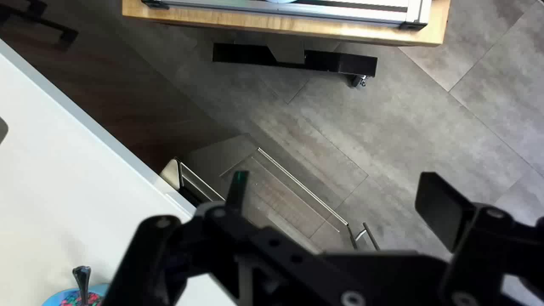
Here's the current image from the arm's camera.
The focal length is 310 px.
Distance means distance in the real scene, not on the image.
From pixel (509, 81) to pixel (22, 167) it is 148 centimeters.
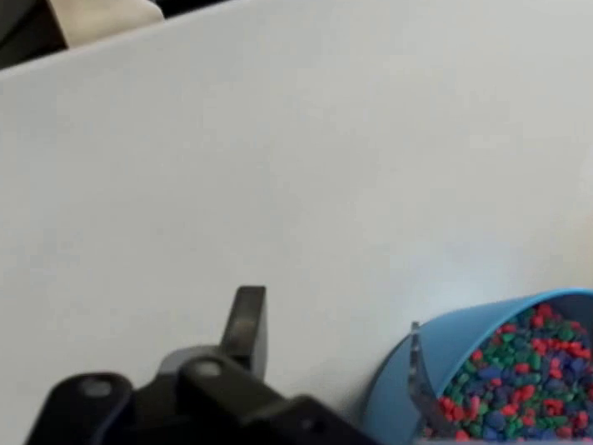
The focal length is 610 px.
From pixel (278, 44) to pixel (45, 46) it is 10 centimeters.
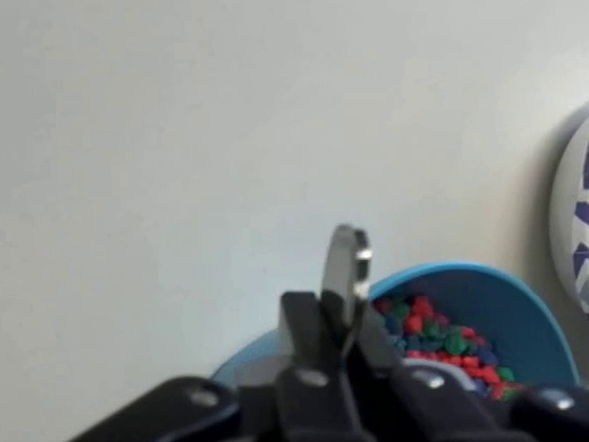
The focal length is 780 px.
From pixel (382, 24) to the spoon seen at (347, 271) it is 18 centimeters.
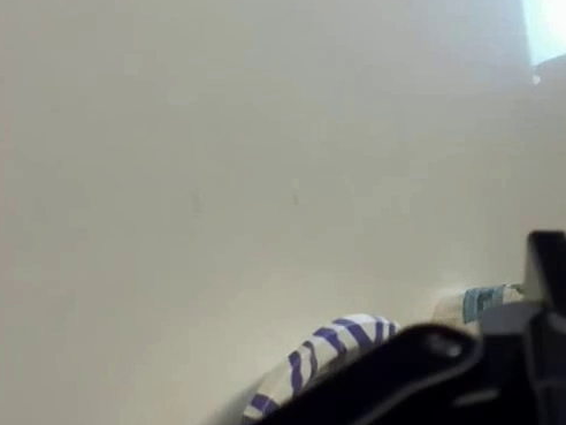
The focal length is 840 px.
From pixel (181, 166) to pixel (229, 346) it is 6 centimeters.
